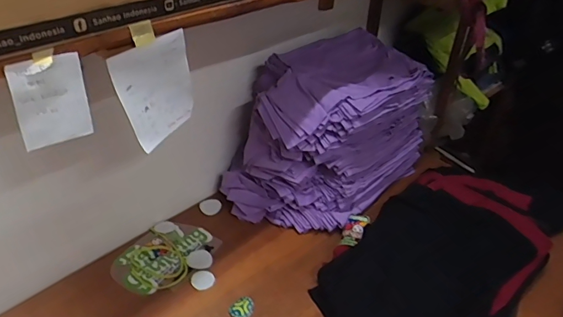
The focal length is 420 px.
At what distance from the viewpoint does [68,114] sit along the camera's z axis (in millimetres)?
508

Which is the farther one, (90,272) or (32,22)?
(90,272)

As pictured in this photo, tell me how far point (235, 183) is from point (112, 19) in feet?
2.348

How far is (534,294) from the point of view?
3.347 feet

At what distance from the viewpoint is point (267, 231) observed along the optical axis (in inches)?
45.56

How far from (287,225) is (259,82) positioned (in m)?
0.396

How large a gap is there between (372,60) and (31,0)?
93.2 centimetres

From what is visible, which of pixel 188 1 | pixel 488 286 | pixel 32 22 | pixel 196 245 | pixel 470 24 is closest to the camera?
pixel 32 22

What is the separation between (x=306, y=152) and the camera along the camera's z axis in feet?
3.292

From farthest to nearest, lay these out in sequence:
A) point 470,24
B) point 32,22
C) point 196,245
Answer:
point 470,24
point 196,245
point 32,22

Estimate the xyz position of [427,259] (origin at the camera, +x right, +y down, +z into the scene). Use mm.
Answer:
(343, 237, 984)

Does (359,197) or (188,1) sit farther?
(359,197)

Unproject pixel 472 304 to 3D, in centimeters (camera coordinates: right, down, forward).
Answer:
(42.7, 32.6, 93.6)

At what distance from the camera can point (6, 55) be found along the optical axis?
43.3 centimetres

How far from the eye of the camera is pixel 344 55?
1.158 m

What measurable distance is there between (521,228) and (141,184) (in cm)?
100.9

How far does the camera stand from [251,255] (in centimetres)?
109.2

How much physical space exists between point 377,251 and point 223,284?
37.6 cm

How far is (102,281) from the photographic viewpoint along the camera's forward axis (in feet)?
3.259

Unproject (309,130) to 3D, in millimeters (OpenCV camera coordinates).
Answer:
(64, -65, 963)

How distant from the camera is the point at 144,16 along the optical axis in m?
0.524

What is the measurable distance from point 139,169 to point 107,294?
1.138ft

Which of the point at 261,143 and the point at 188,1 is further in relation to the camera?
the point at 261,143
